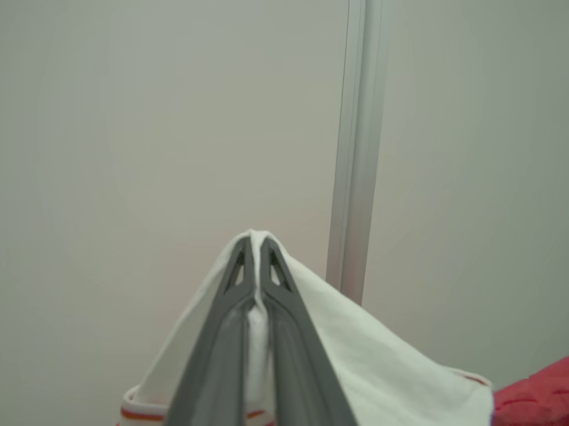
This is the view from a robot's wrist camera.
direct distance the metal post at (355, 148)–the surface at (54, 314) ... 15.1 in.
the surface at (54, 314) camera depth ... 10.0 in.
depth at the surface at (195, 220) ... 12.1 in.
